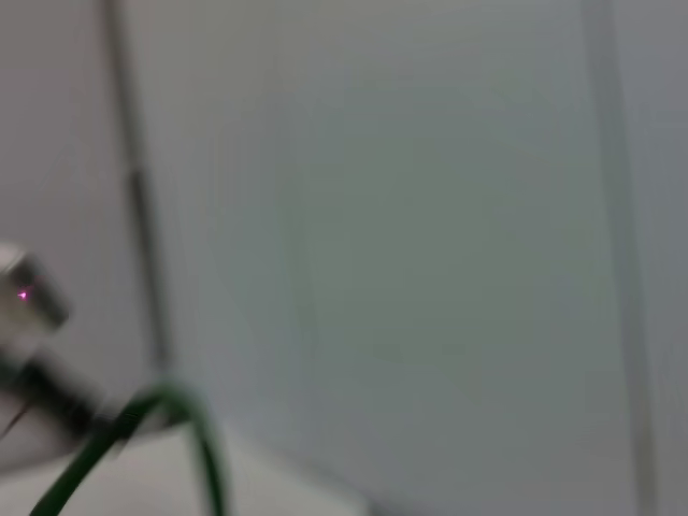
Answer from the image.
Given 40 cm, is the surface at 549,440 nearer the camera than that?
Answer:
no
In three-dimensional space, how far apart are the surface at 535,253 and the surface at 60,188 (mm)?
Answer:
742 mm
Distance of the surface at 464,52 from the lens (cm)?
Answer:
46.4 cm
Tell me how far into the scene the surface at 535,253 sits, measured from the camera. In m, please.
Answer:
0.445 m
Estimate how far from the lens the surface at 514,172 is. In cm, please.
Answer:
44.7 cm
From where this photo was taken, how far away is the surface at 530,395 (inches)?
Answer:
19.0 in
